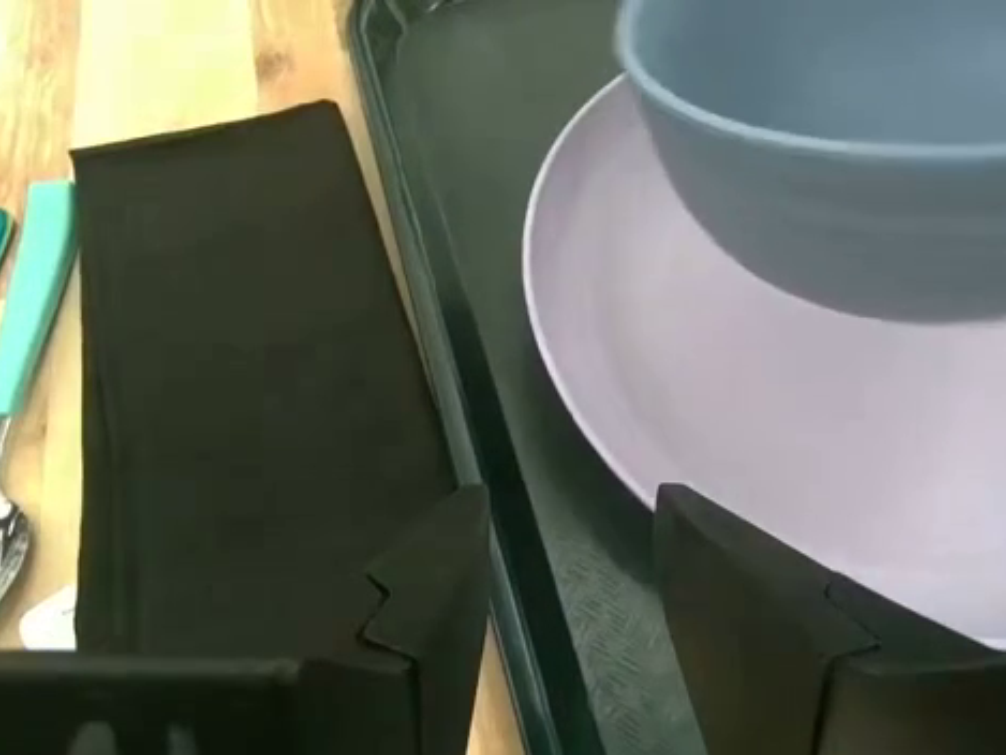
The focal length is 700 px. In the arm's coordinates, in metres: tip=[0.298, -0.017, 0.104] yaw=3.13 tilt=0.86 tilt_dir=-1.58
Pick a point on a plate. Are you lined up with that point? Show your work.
Plate: pixel (955, 453)
Going straight down, the gripper lands at: (543, 645)
Gap right in the image ≈ 0.142 m
Gap up in the image ≈ 0.060 m
Image right, in the arm's axes = (cos(yaw), sin(yaw)) = (cos(3.13), sin(3.13)) = (-1.000, 0.012)
Image up, in the arm's axes = (-sin(yaw), cos(yaw)) = (-0.012, -1.000)
Move = gap right × image right + gap up × image up = 0.142 × (-1.000, 0.012) + 0.060 × (-0.012, -1.000) = (-0.143, -0.058) m
Target = tip + move = (0.298, -0.017) + (-0.143, -0.058) = (0.155, -0.075) m
Distance to move = √((-0.143)² + (-0.058)²) = 0.154 m
Lined up (within 0.02 m)? 0.154 ≥ 0.02, so no
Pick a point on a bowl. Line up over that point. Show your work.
Bowl: pixel (979, 204)
Going straight down, the gripper lands at: (543, 645)
Gap right in the image ≈ 0.076 m
Gap up in the image ≈ 0.054 m
Image right, in the arm's axes = (cos(yaw), sin(yaw)) = (cos(3.13), sin(3.13)) = (-1.000, 0.012)
Image up, in the arm's axes = (-sin(yaw), cos(yaw)) = (-0.012, -1.000)
Move = gap right × image right + gap up × image up = 0.076 × (-1.000, 0.012) + 0.054 × (-0.012, -1.000) = (-0.077, -0.053) m
Target = tip + move = (0.298, -0.017) + (-0.077, -0.053) = (0.221, -0.070) m
Distance to move = √((-0.077)² + (-0.053)²) = 0.093 m
Lined up before the move (within 0.02 m)? 0.093 ≥ 0.02, so no
